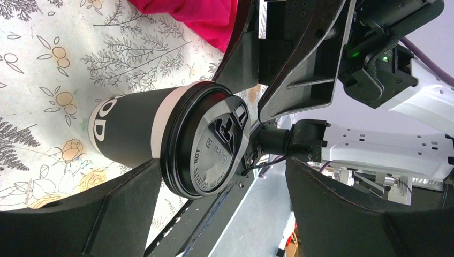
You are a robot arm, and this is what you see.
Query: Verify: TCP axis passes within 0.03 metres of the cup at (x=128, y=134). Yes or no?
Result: no
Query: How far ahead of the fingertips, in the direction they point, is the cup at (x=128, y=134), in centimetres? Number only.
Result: 2.4
